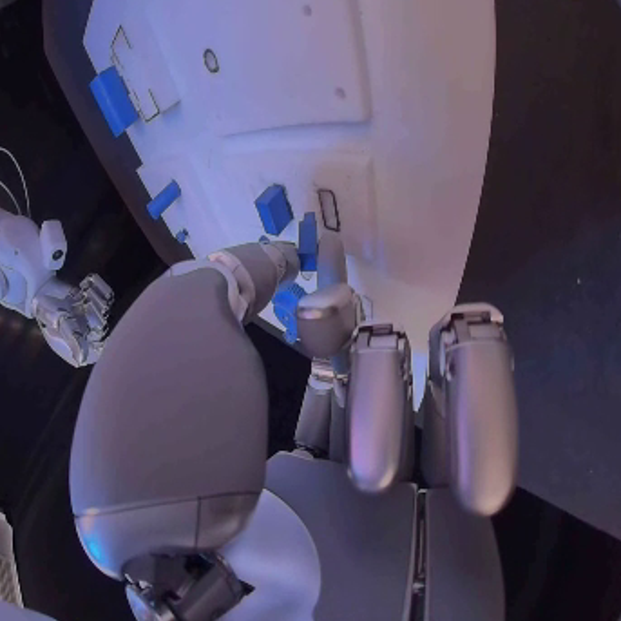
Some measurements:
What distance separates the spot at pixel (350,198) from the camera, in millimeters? 126 mm.
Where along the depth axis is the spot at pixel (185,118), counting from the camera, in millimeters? 163 mm.
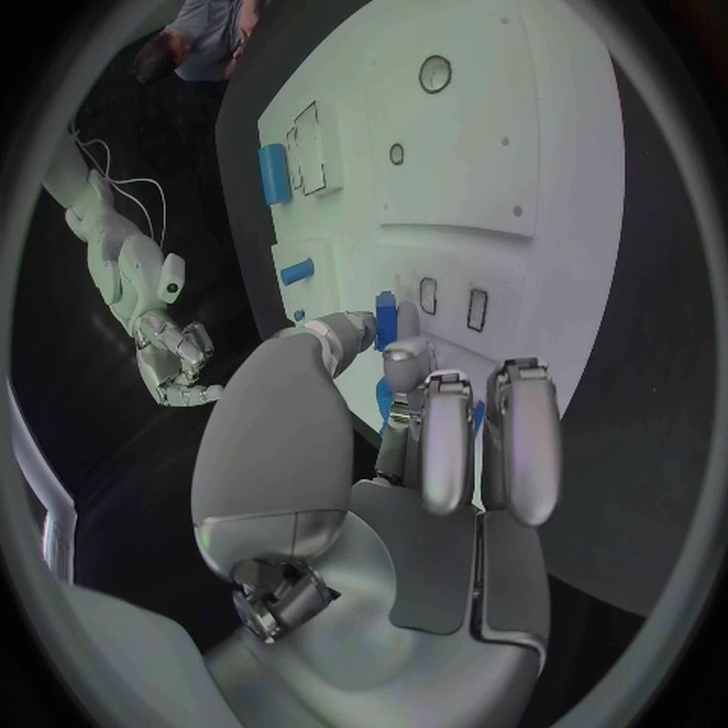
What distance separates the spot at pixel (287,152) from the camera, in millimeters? 179 mm.
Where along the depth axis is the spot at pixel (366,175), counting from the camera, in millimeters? 141 mm.
